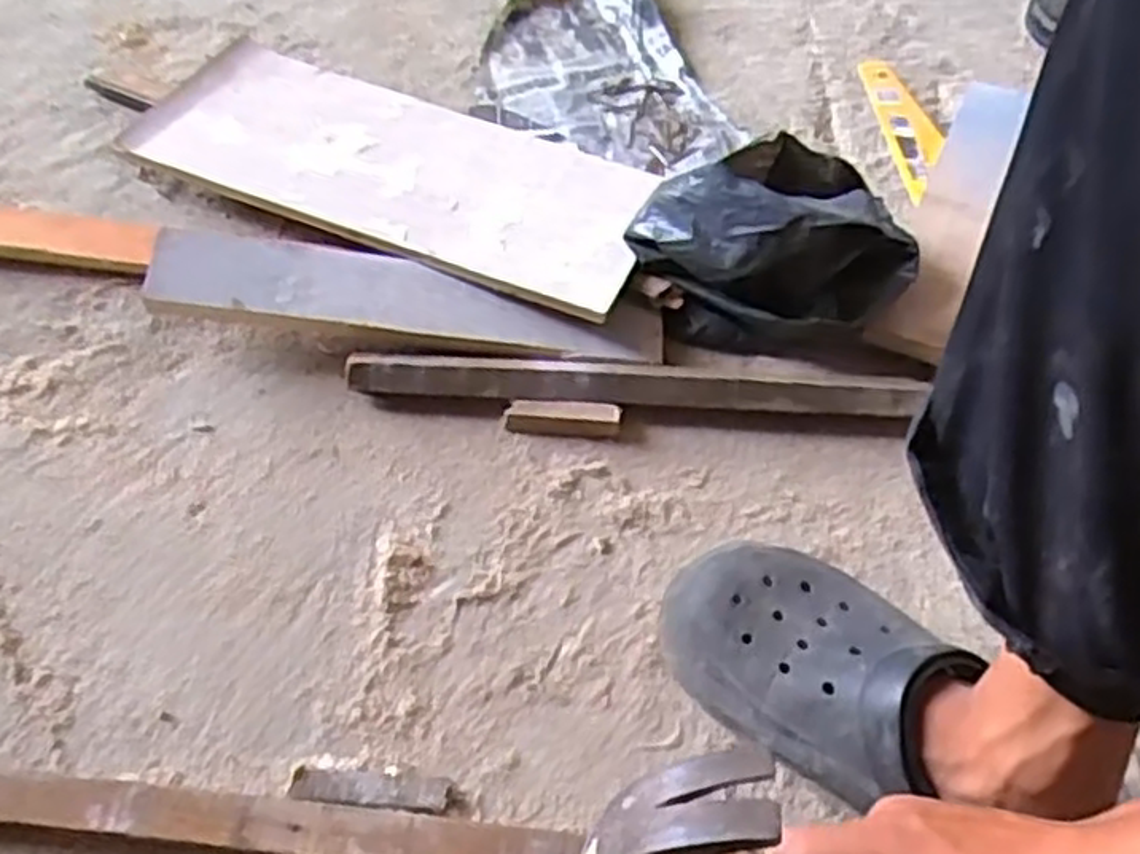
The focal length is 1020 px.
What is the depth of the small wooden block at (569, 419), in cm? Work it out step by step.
Edge pixels: (503, 414), (621, 421)
Real size ≈ 8.3 cm
Apparent size = √((621 - 503)² + (421 - 414)²) = 118 px
Distance from the camera = focal length · real size / apparent size = 1020 · 8.3 / 118 = 71.7 cm
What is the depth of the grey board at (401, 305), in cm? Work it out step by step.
Edge pixels: (148, 265), (663, 338)
Real size ≈ 36.6 cm
Apparent size = √((663 - 148)² + (338 - 265)²) = 520 px
Distance from the camera = focal length · real size / apparent size = 1020 · 36.6 / 520 = 71.8 cm
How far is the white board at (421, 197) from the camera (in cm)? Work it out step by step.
Edge pixels: (155, 104), (635, 263)
Real size ≈ 39.3 cm
Apparent size = √((635 - 155)² + (263 - 104)²) = 506 px
Distance from the camera = focal length · real size / apparent size = 1020 · 39.3 / 506 = 79.2 cm
